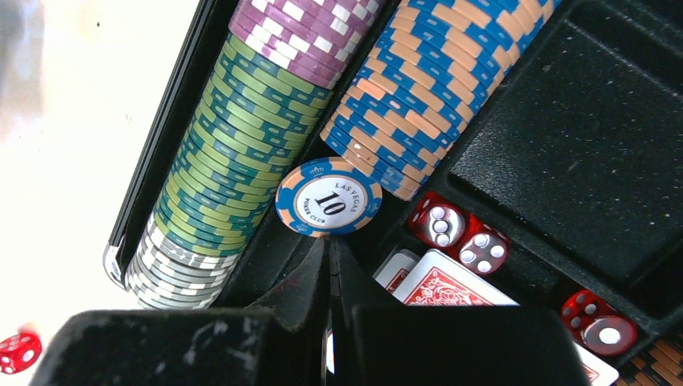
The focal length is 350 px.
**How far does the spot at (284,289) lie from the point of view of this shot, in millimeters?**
89 mm

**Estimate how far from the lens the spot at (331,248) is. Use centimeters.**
12.8 cm

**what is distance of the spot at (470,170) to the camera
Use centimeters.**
13.9 cm

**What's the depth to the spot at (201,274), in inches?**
5.3 in

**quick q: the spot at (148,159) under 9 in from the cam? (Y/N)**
Y

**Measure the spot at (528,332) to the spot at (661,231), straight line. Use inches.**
5.7 in

